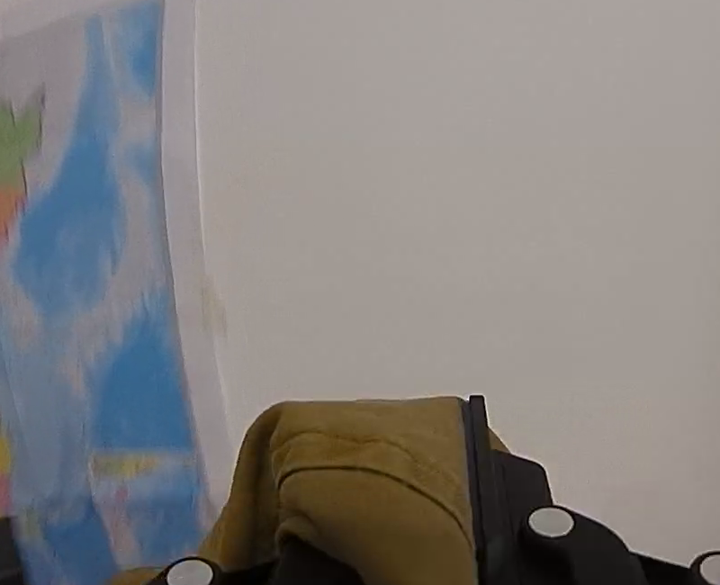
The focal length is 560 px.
**What is the depth value of the point at (x=697, y=80)?**
About 34.8 cm

**What is the depth value of the point at (x=275, y=316)?**
About 42.0 cm

**depth of the point at (x=475, y=361)**
About 39.8 cm

**What is the distance between the camera and the point at (x=697, y=141)?**
About 35.2 cm

**how far away is the point at (x=699, y=397) from the camera in this shot**
About 37.2 cm

**Which is further off, the point at (x=29, y=531) or the point at (x=310, y=81)?**
The point at (x=29, y=531)

